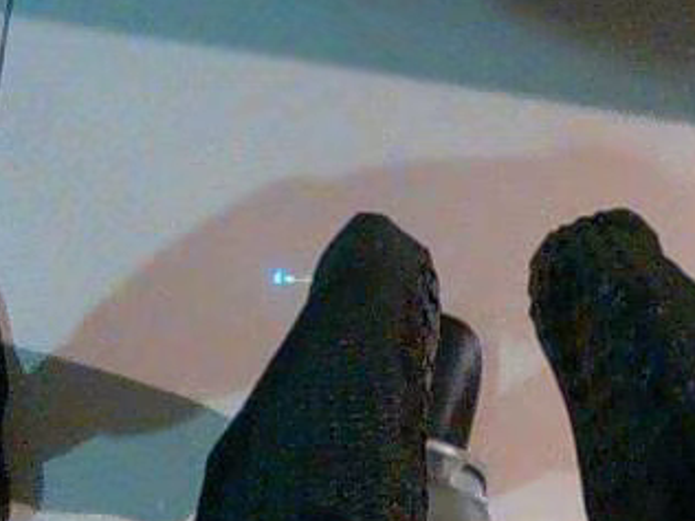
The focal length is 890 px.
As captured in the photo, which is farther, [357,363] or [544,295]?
[544,295]

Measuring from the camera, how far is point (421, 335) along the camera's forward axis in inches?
3.15

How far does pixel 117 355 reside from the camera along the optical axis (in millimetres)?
634

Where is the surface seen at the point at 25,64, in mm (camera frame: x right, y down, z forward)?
(-221, -136, 624)

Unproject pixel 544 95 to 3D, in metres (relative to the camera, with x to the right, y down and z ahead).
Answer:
(0.136, -0.115, 0.600)

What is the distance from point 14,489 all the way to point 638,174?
0.48 meters

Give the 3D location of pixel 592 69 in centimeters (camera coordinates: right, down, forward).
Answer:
(17.0, -13.4, 59.7)

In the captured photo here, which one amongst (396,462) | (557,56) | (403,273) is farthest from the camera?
(557,56)

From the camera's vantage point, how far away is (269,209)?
62.0cm

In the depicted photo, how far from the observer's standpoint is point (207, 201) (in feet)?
2.04

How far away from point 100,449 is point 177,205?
0.18 metres

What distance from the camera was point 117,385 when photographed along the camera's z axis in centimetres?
63.6

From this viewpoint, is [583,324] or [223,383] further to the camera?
[223,383]

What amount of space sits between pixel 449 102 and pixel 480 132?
1.19 inches

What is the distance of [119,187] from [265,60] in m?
0.13

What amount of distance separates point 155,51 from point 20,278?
181 millimetres

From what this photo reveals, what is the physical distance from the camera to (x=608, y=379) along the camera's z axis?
79 mm

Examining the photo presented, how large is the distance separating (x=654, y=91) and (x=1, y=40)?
1.489ft

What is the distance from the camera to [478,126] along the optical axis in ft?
1.98

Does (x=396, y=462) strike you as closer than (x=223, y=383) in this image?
Yes

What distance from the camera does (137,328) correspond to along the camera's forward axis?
0.63m

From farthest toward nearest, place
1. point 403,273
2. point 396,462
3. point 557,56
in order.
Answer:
1. point 557,56
2. point 403,273
3. point 396,462

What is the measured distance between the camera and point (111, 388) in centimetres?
63.6
